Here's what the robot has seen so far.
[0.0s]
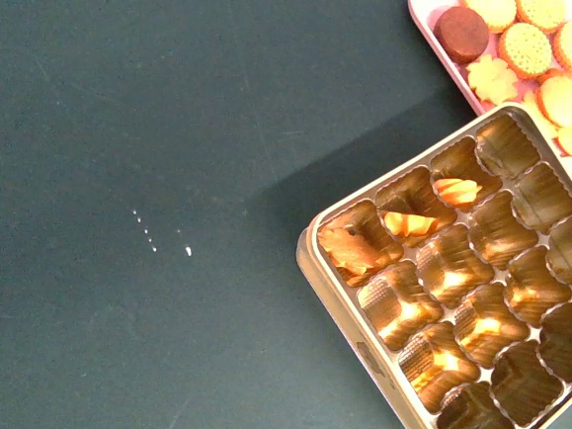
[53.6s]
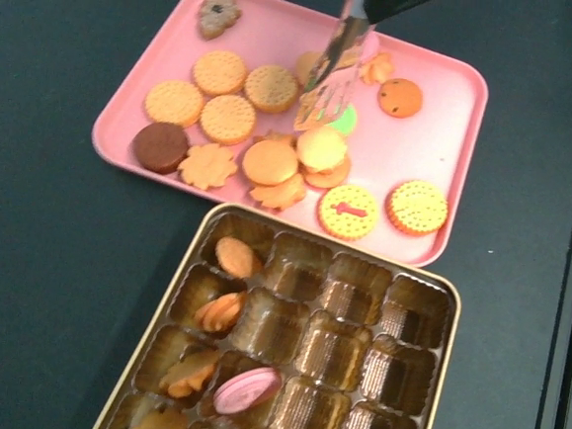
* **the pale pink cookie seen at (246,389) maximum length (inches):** 1.7
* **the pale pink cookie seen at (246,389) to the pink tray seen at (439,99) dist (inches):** 12.0
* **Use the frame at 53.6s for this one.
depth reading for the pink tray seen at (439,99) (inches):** 16.0
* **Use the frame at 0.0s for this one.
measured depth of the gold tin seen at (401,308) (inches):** 11.1
